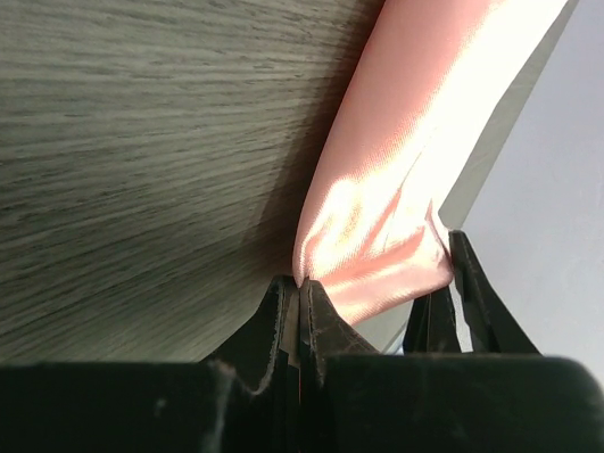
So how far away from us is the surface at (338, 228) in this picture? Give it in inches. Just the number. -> 6.0
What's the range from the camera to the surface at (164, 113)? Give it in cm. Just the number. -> 8.5
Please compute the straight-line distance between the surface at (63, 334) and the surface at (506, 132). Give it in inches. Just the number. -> 26.3
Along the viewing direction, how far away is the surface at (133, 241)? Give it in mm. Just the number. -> 95
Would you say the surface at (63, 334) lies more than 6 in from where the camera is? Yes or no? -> No.
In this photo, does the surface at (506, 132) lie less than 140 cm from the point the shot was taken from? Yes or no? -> Yes.
